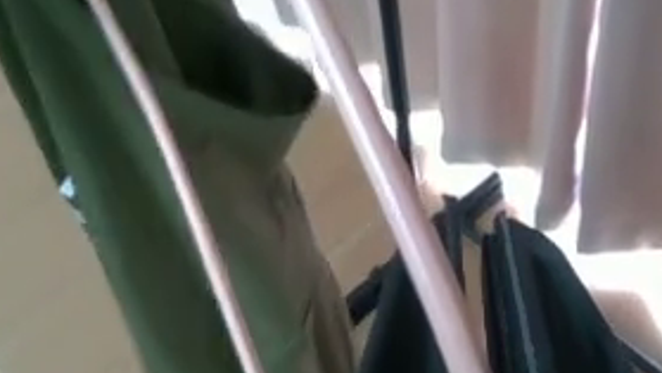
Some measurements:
| lens-to-spot at (5, 314) distance | 130.7cm |
| lens-to-spot at (414, 51) distance | 105.1cm |
| lens-to-spot at (485, 119) distance | 102.6cm |
| lens-to-spot at (368, 264) distance | 116.4cm |
